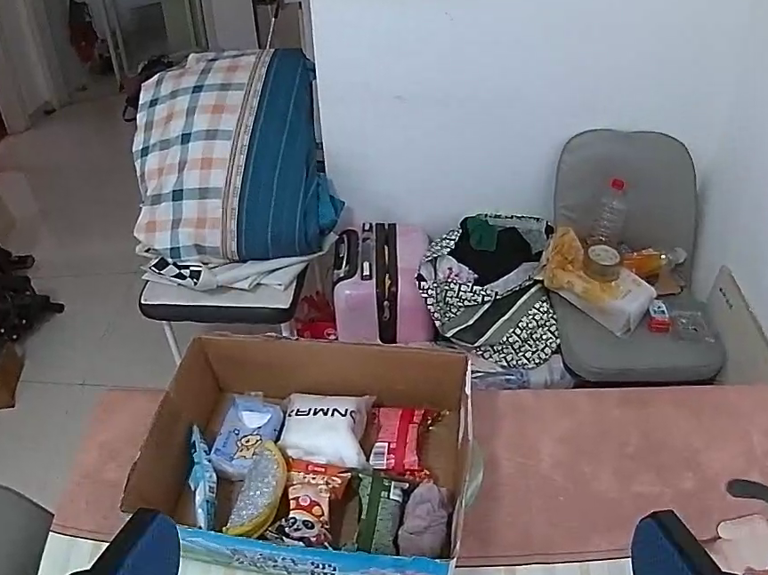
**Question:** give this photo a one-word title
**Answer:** clutter

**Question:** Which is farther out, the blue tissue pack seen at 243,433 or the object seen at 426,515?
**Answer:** blue tissue pack

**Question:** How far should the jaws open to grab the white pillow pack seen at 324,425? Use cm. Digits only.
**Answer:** 9.4

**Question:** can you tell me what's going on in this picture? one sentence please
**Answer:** an open cardboard box of small colourful packages sits on a pinkish surface, with a suitcase, a bag of clothes and two loaded chairs by the wall behind it.

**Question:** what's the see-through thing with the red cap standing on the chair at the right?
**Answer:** an empty plastic bottle

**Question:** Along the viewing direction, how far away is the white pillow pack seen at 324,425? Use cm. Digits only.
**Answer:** 63.2

